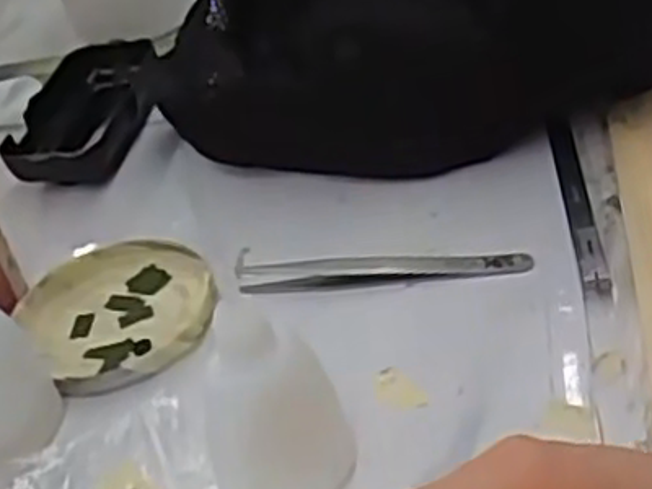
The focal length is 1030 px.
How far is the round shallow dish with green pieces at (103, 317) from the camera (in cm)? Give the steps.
Edge pixels: (45, 359), (205, 260)
Physical size ≈ 7.6 cm
Apparent size = √((205 − 45)² + (359 − 260)²) = 188 px
Distance = focal length × physical size / apparent size = 1030 × 7.6 / 188 = 41.6 cm
